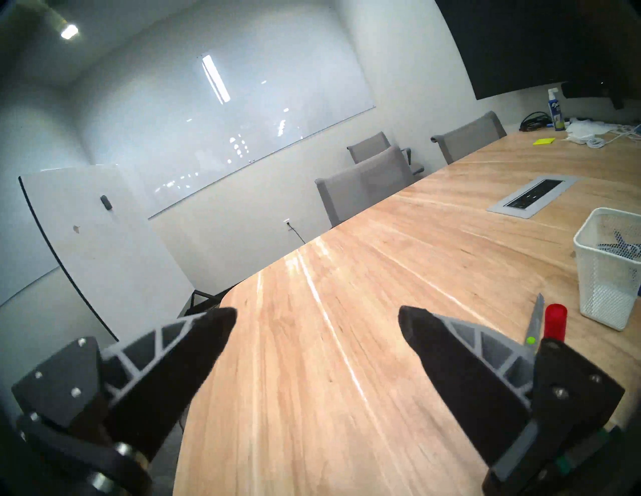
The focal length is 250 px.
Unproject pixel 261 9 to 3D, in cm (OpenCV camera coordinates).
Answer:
(-58.2, -241.5, 205.1)

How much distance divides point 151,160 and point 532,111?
3.110 meters

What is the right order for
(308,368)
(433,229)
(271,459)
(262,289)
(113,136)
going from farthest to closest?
(113,136)
(262,289)
(433,229)
(308,368)
(271,459)

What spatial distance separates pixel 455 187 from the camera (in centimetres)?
78.8

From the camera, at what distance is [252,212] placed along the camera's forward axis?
2609 millimetres

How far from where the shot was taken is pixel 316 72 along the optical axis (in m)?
2.338

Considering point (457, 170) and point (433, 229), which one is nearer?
point (433, 229)

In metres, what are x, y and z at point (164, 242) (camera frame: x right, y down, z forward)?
(-1.678, -0.044, 2.506)

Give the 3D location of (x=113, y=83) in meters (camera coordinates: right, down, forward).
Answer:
(-2.102, -1.669, 1.950)

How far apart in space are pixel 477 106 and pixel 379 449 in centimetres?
191.8

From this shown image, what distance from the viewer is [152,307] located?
1.770 metres

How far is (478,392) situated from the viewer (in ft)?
0.200

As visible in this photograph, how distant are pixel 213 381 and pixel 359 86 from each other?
288.6 cm

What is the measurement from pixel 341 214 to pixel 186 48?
96.44 inches

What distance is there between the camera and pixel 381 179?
1.159m

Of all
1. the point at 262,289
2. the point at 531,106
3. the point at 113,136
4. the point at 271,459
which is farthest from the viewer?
the point at 113,136

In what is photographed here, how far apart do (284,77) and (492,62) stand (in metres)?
1.940

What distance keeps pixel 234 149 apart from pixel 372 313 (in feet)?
8.050

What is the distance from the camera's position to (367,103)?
99.10 inches

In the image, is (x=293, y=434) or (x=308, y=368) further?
(x=308, y=368)

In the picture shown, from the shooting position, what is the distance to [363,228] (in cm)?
82.8

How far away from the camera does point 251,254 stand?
8.980 feet

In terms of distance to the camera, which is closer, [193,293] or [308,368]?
[308,368]
